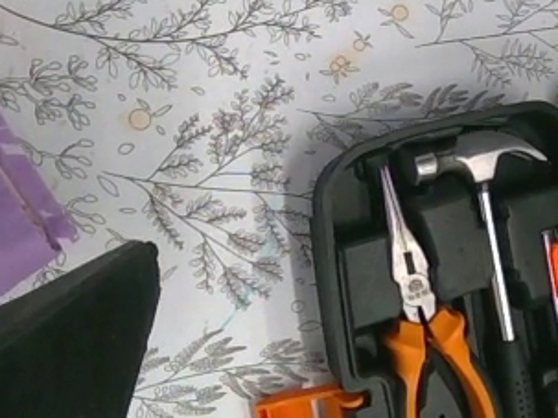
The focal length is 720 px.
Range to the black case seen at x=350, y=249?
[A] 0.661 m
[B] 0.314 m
B
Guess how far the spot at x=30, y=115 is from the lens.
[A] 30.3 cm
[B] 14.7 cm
A
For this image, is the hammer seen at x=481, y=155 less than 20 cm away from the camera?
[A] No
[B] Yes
A
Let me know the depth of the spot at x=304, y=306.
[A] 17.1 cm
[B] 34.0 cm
B
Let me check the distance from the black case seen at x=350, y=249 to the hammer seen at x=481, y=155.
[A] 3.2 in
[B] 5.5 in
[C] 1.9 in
A
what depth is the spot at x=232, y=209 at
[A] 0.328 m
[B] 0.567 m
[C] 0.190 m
A
